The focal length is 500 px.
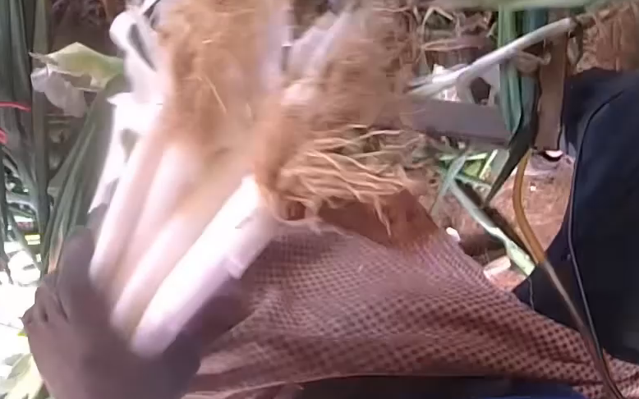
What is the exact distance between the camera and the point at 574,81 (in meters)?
0.615

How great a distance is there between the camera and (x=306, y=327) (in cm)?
40.6

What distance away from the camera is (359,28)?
0.247 metres

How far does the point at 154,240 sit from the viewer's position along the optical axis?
0.279 m

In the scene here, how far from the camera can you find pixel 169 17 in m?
0.236

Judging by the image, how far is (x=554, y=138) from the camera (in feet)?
1.746

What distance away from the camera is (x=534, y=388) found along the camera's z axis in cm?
37.3

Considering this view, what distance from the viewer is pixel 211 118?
24.0 centimetres

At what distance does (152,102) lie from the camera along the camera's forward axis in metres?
0.231
